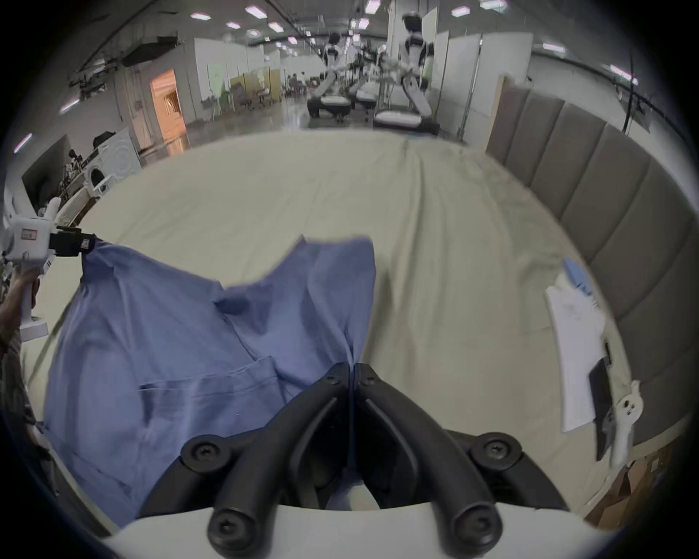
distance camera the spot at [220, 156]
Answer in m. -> 0.484m
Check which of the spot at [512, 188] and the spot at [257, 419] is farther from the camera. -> The spot at [512, 188]
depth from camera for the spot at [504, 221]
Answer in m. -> 0.309m
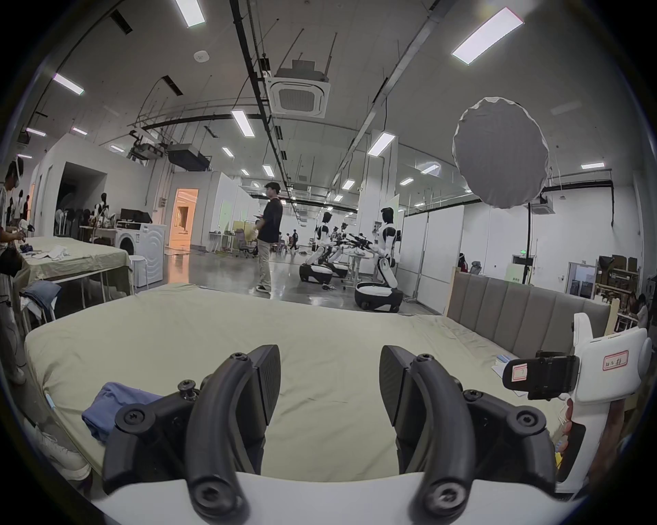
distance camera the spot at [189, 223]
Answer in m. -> 6.414m
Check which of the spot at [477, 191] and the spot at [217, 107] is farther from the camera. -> The spot at [217, 107]
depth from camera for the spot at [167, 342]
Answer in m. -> 0.452m
